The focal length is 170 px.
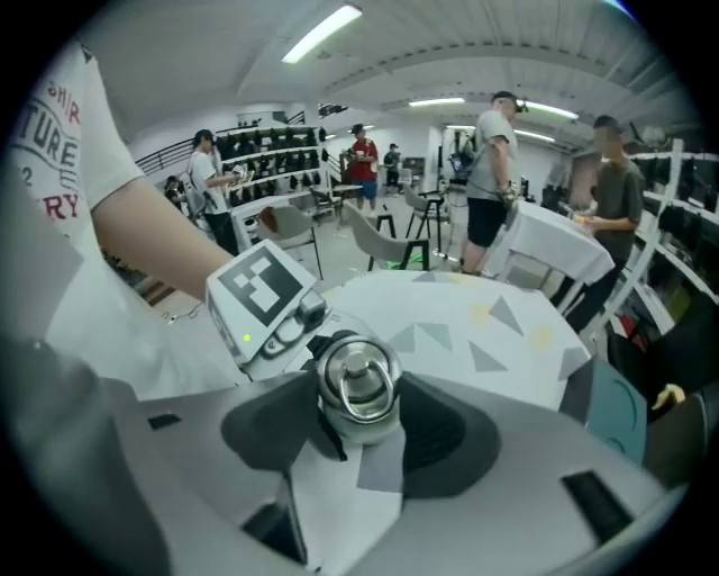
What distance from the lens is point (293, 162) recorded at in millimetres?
2420

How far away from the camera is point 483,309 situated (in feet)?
0.96

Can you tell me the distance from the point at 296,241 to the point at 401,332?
4.874ft

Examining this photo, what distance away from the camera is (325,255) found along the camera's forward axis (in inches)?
83.53

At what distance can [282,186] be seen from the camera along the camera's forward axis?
259.1cm

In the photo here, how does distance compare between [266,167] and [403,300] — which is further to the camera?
[266,167]

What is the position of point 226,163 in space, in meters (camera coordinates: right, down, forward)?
(-2.034, -1.864, 1.766)

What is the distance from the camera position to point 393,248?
2.584 feet

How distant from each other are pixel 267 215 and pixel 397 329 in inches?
48.86

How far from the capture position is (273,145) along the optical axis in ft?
6.86

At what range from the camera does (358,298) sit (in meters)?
0.35

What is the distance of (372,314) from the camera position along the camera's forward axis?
31.6cm

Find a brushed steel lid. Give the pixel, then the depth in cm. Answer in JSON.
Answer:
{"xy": [357, 380], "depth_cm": 9.6}

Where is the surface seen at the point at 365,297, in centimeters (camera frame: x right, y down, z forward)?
(0.7, 2.0, 35.4)

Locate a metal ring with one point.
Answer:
[365, 411]

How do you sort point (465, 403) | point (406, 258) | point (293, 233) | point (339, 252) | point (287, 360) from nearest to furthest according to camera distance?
point (465, 403), point (287, 360), point (406, 258), point (293, 233), point (339, 252)

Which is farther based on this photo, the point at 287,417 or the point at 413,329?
the point at 413,329

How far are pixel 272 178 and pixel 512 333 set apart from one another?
3.30 metres

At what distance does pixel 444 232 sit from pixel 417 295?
2.67 metres
